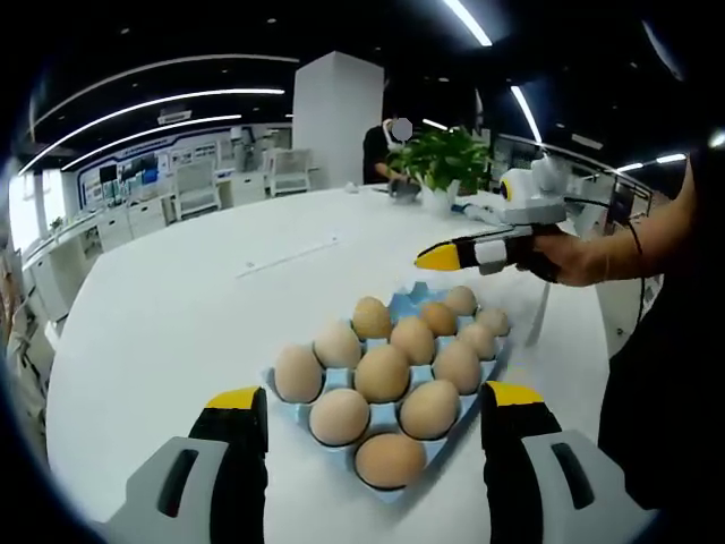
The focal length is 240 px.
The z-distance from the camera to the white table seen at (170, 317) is 26.5 cm.
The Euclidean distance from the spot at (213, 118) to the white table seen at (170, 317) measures 672.9 cm.
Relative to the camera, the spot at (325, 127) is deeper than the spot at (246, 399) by 273.8 cm.
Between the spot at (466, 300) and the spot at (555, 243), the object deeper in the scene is the spot at (466, 300).
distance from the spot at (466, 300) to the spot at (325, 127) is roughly 337.0 cm
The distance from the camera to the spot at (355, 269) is 42.3 cm.
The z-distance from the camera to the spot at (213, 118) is 413.6 cm.
